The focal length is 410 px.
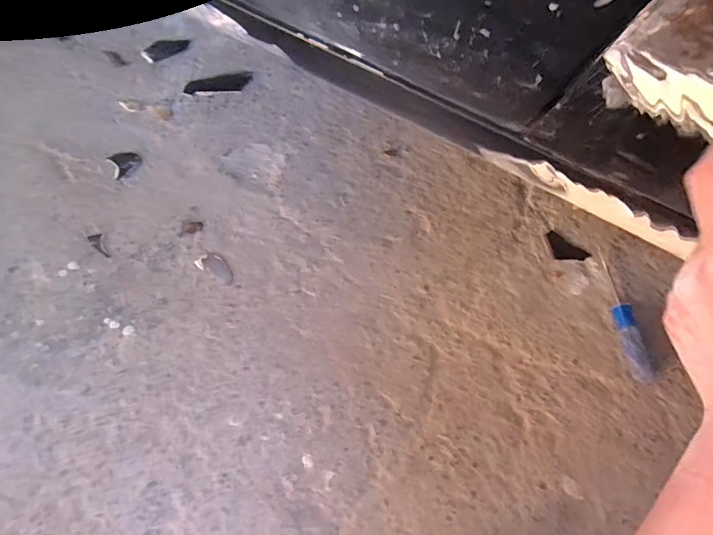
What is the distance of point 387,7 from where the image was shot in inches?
10.21

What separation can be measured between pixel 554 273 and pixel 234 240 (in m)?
0.456

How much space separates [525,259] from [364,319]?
0.254 meters

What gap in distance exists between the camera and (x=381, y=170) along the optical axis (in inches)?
25.41

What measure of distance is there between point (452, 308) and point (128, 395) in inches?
16.29

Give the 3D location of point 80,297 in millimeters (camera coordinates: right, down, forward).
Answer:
(-353, 38, 528)

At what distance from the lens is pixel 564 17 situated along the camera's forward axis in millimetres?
207

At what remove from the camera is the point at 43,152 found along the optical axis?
0.633 meters

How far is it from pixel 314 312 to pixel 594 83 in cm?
39.6

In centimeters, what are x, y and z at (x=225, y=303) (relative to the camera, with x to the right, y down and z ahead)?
(-17.2, 4.7, 54.2)

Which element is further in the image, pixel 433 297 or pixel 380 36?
pixel 433 297

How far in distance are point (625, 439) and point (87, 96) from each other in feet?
3.068

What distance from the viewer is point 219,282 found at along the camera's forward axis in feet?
1.816

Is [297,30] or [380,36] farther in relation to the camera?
[297,30]

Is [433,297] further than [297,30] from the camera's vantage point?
Yes

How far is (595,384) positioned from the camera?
0.527 meters

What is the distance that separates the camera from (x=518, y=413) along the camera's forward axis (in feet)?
1.646

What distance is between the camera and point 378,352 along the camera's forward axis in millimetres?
520

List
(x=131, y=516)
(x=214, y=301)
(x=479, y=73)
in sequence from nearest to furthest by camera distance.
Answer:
(x=479, y=73), (x=131, y=516), (x=214, y=301)

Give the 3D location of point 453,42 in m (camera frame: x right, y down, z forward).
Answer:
(0.060, -0.139, 0.254)

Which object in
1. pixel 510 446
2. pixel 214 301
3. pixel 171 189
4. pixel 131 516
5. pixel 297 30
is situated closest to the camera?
pixel 297 30

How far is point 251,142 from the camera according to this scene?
0.658 m

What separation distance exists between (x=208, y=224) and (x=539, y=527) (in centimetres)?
55.3
